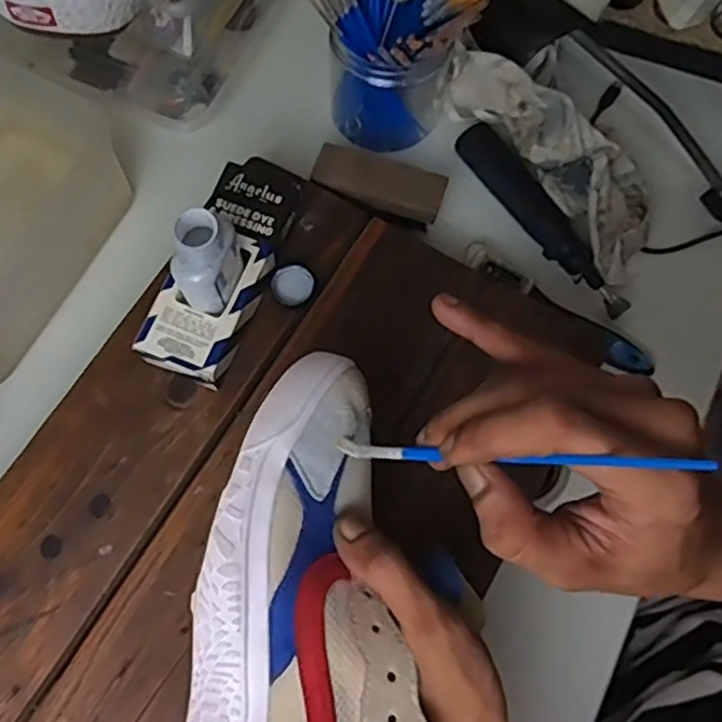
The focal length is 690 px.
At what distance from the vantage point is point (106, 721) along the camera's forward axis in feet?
1.297

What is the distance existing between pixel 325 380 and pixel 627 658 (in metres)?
0.306

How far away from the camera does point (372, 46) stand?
47.0 cm

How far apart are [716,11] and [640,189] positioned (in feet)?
0.509

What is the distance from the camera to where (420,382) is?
0.454m

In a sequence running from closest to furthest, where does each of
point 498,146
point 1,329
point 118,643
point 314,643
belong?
point 314,643, point 118,643, point 1,329, point 498,146

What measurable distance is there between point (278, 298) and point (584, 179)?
23.3 centimetres

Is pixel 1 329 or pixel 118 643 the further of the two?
pixel 1 329

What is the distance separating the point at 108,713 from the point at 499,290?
0.349 metres

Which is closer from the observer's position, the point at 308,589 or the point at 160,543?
the point at 308,589

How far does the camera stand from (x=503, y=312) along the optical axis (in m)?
0.474

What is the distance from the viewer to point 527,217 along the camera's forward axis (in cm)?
51.8

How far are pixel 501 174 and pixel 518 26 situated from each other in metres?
0.131

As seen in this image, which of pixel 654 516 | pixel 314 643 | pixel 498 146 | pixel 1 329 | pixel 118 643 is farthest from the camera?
pixel 498 146

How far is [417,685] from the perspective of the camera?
11.68 inches

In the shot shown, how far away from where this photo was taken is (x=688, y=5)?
0.514 meters

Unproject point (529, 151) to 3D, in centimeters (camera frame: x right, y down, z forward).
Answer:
(12.0, -15.2, 49.8)

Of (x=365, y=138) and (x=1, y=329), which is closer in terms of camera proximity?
(x=1, y=329)

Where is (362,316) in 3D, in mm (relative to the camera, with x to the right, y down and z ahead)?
(0, -31, 467)

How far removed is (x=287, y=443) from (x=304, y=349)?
140 mm

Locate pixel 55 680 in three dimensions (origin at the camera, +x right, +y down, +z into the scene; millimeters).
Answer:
(-176, 183, 401)

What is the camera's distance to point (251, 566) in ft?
1.019

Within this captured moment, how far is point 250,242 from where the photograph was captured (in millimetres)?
435
